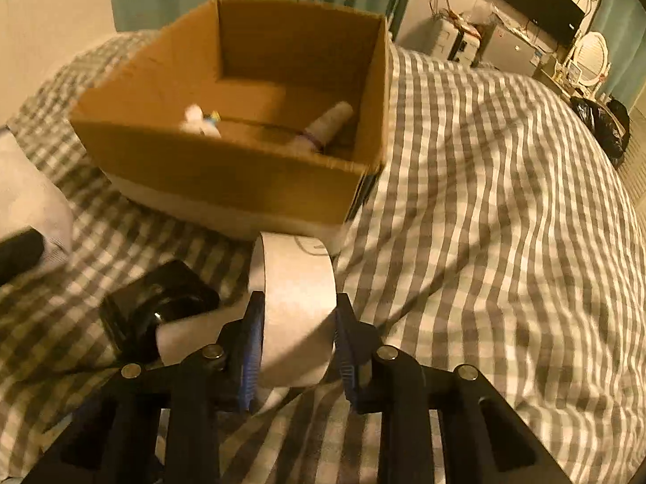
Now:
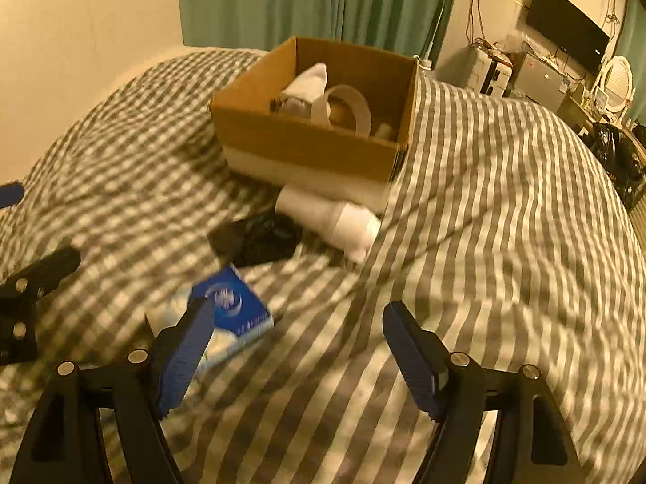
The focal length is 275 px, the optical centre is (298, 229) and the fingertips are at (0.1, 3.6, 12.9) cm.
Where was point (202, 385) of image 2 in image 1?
out of view
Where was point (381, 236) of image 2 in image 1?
[339, 285]
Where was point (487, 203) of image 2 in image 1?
[489, 223]
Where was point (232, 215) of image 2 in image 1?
[129, 268]
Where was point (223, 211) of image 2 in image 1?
[119, 262]
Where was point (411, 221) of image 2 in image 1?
[383, 259]
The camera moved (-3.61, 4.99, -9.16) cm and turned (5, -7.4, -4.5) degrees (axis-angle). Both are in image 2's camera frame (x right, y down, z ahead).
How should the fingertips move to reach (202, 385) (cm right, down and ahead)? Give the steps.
Same point in image 1: out of view, so can't triangulate
Estimated depth ≈ 14.2 cm
Right of the camera ≈ -6.0 cm
Down from the camera ≈ 9.6 cm
Offset = (right, down, depth) − fingertips = (-6.0, 9.6, 14.2) − (0.1, 3.6, 12.9) = (-6.1, 6.0, 1.3) cm
Between the fingers? no
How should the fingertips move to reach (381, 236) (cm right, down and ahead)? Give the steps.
Same point in image 1: (339, 285)
Lens distortion: small
Without the rotation = (339, 285) rotated by (-5, 7.4, 4.5) degrees = (372, 317)
Parallax in y = 317 − 236 = 81 px
Pixels from centre = 317 − 229 = 88 px
Depth = (focal length × move down − pixels from centre × move ahead) / parallax = (275 × 4.99 − 88 × (-9.16)) / 81 = (1372.25 − (-806.08)) / 81 = 2178.33 / 81 = 26.9 cm
Right of the camera ≈ 8.4 cm
Down from the camera ≈ 0.7 cm
Offset = (right, down, depth) − fingertips = (8.4, 0.7, 26.9) − (0.1, 3.6, 12.9) = (8.3, -2.9, 14.0) cm
Between the fingers? no
